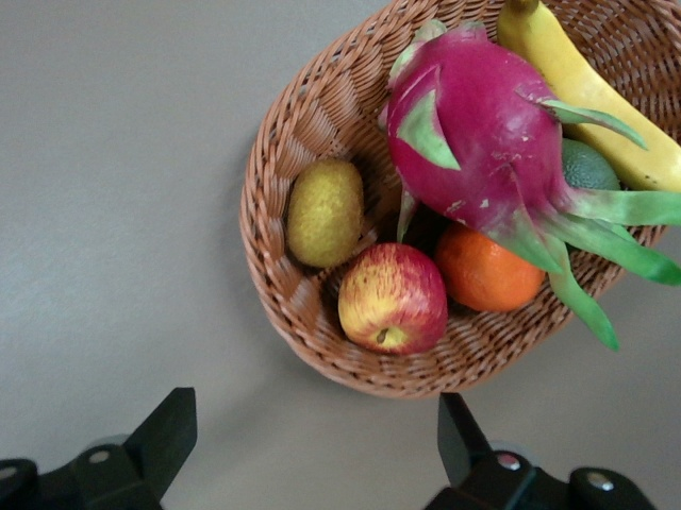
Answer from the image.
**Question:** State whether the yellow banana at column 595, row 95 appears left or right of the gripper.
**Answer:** Right.

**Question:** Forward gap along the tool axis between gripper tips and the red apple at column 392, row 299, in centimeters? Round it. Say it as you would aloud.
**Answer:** Nine centimetres.

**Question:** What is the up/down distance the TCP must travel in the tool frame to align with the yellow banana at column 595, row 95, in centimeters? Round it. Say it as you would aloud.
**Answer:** Up seventeen centimetres.

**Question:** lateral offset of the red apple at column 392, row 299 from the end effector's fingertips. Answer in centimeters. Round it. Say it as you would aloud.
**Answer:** Right four centimetres.

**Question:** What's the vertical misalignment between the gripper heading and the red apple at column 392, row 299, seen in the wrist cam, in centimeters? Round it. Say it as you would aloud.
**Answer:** Up three centimetres.

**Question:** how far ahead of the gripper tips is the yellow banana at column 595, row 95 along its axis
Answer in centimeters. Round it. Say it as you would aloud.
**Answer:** Fourteen centimetres.

